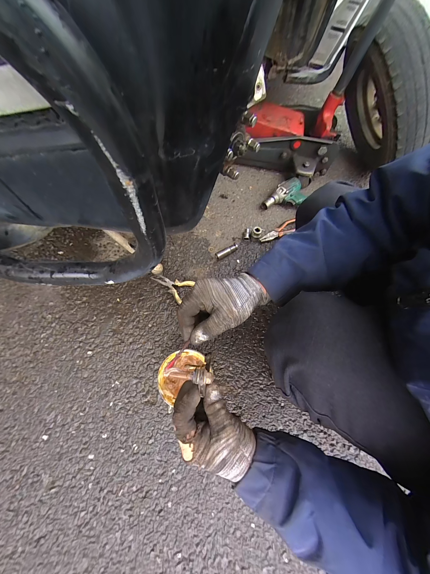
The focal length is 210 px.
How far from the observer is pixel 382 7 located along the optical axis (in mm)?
517

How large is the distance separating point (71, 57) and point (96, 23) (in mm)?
38

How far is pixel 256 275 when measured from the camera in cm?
28.5

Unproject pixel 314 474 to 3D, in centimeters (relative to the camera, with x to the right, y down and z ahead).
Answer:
(11.0, 20.7, 22.7)

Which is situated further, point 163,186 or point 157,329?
point 157,329

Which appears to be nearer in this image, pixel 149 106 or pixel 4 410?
pixel 149 106

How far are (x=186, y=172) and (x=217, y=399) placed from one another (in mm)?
256

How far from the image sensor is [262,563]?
0.42 metres

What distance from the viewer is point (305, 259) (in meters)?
0.28

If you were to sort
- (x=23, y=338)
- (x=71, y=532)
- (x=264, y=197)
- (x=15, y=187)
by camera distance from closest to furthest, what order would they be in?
(x=15, y=187), (x=71, y=532), (x=23, y=338), (x=264, y=197)

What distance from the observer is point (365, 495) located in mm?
220

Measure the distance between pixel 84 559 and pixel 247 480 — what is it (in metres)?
0.48

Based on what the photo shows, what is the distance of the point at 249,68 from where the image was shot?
0.487 feet

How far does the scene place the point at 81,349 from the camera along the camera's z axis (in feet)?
1.81

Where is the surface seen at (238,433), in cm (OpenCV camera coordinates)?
(2.7, 16.8, 23.6)

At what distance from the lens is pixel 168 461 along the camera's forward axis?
47.3cm

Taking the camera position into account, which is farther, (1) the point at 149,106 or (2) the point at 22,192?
(2) the point at 22,192

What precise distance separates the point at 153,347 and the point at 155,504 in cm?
33.1

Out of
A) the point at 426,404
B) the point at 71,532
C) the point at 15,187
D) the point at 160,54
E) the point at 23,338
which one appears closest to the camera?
the point at 160,54

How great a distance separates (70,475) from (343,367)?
2.021ft

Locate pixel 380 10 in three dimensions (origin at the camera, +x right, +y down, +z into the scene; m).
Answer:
(0.416, -0.693, 0.515)

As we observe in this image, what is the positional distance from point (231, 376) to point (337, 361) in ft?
1.29

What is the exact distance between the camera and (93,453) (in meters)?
0.47
